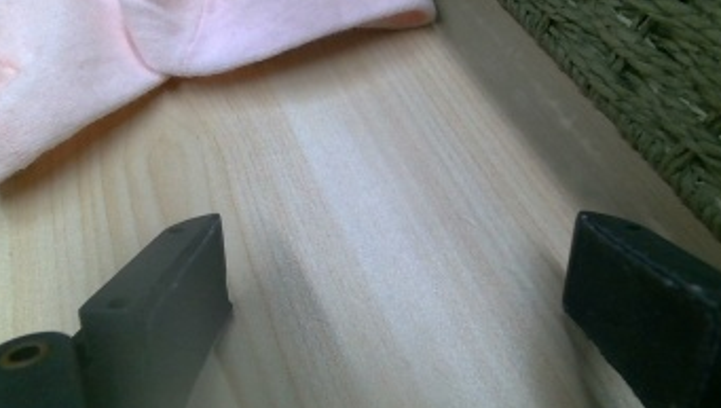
Question: Using depth, how far is the spot at pixel (440, 356) from the spot at pixel (453, 244), in millimetres?
Answer: 26 mm

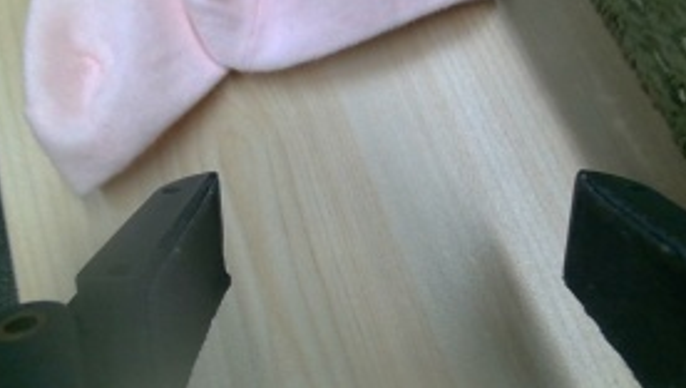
Question: Using depth, how far is the spot at pixel (369, 103) from the spot at pixel (356, 217)?
1: 34 mm
2: 16 mm
Answer: 1: 34 mm

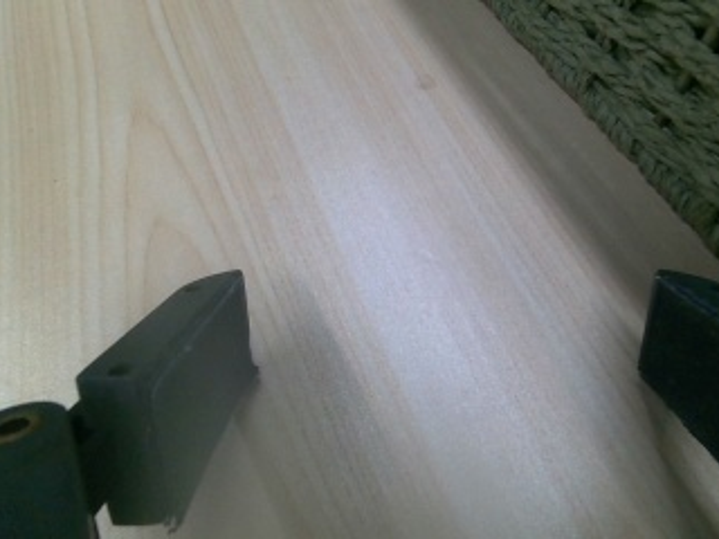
Question: Using depth, how far is the spot at pixel (699, 151) from the spot at pixel (576, 196), in millimetres?
Answer: 28 mm

